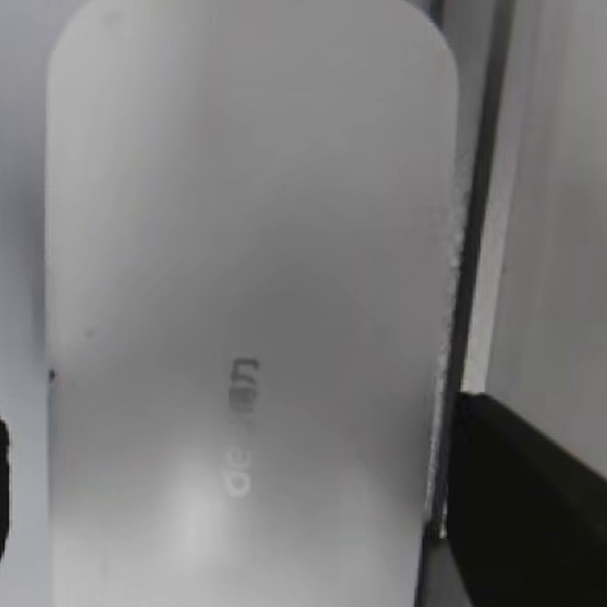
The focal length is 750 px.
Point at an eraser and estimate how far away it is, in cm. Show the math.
Position in the image: (250, 348)
Edge pixels: (48, 332), (443, 332)
Apparent size = 443 − 48 = 395 px
Actual size ≈ 6.3 cm
Depth = focal length × actual size ÷ apparent size = 750 × 6.3 ÷ 395 = 12.0 cm
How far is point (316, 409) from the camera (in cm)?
12.0
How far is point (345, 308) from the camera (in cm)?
11.7
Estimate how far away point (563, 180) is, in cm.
14.7
